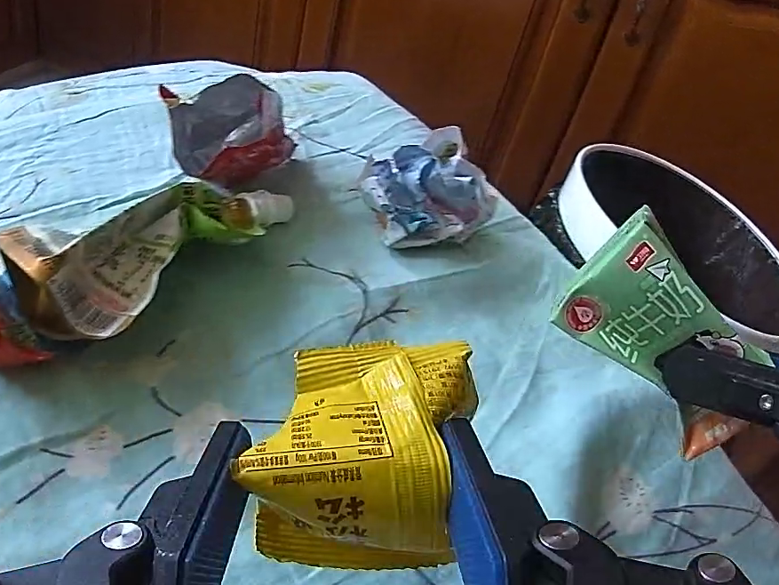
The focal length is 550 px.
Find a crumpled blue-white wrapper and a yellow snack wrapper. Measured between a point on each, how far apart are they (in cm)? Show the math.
Crumpled blue-white wrapper: pixel (428, 200), depth: about 27.1 cm
Yellow snack wrapper: pixel (366, 449), depth: about 10.9 cm
Gap across the image: about 8.8 cm
Depth gap = 27.1 - 10.9 = 16.2 cm
Straight-line distance = sqrt(gap across the image^2 + depth gap^2) = sqrt(8.8^2 + 16.2^2) = 18.4 cm
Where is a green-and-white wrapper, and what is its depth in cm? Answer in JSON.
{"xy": [126, 262], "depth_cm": 21.1}
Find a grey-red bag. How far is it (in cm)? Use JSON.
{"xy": [233, 129], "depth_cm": 25.6}
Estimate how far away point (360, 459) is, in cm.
10.7
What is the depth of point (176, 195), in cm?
23.2
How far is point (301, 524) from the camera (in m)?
0.111
